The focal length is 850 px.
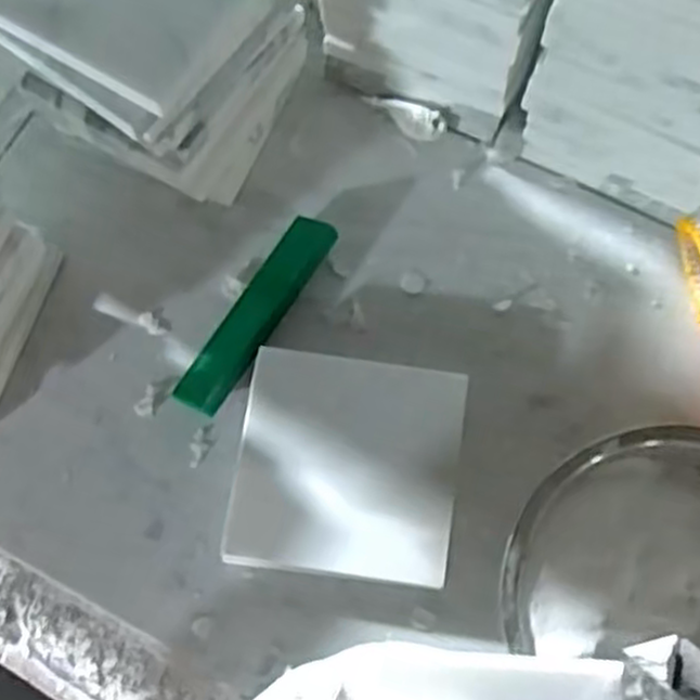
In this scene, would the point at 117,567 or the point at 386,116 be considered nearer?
the point at 117,567

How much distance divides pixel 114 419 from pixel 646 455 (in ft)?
0.823

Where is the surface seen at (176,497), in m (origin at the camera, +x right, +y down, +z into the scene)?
(-0.084, 0.072, 0.405)

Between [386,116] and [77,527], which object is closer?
[77,527]

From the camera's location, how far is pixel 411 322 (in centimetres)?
43.1

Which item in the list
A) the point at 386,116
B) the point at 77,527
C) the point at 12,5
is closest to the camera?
the point at 12,5

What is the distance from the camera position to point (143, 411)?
418mm

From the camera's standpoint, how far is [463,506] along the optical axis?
1.314 feet

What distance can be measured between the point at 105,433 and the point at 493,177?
0.240 meters

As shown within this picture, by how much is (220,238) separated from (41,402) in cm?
12.3

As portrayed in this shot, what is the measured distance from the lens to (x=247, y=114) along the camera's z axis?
1.443 ft

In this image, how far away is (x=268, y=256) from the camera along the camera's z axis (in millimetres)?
441

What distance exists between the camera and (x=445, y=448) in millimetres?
390

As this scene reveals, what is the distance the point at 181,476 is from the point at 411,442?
113mm

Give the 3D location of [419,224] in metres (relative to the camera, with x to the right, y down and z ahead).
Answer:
(0.036, -0.064, 0.450)

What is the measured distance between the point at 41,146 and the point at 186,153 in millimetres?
108

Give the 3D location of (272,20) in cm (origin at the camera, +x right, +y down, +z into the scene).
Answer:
(-3.6, -15.1, 40.8)

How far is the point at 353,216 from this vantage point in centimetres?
45.2

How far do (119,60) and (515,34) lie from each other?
0.559 feet

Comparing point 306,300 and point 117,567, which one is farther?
point 306,300

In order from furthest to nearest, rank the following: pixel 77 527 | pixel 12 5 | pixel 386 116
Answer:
pixel 386 116, pixel 77 527, pixel 12 5

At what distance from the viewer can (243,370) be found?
0.412 metres

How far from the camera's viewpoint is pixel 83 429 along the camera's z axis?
1.369 feet
